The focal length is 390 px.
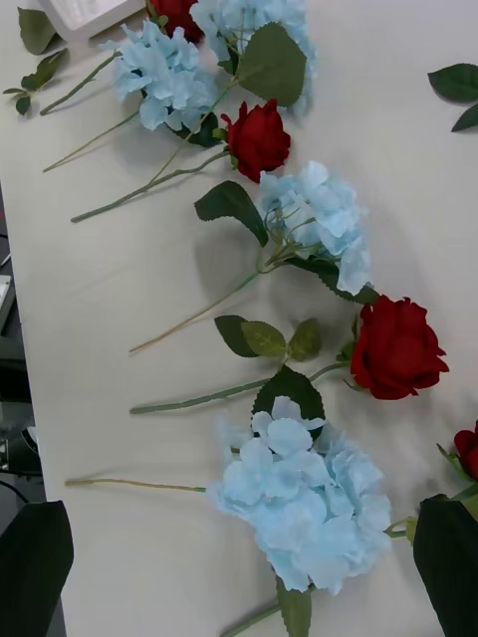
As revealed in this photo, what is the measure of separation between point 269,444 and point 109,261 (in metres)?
0.337

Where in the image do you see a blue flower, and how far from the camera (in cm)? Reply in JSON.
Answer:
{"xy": [303, 497], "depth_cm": 25.5}

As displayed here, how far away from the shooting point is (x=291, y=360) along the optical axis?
395 millimetres

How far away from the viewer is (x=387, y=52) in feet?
1.648

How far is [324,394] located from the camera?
37.6cm

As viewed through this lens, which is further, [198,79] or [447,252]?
[198,79]

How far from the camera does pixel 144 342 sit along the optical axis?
0.447 metres

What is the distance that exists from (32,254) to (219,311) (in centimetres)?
29.9

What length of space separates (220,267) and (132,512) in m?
0.275

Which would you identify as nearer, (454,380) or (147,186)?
(454,380)

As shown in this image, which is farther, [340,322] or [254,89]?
[254,89]

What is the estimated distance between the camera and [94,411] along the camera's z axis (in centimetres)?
43.5

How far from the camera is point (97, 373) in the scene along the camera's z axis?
1.477ft

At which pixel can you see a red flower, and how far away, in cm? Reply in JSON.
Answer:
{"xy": [396, 347], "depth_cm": 31.6}

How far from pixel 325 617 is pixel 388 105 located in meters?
0.542

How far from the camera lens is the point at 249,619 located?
0.328 meters

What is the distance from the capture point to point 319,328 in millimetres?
400

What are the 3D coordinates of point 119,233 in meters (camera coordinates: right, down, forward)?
(-0.150, -0.114, 0.514)

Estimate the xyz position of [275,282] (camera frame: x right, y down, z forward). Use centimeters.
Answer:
(4.5, -4.1, 43.1)
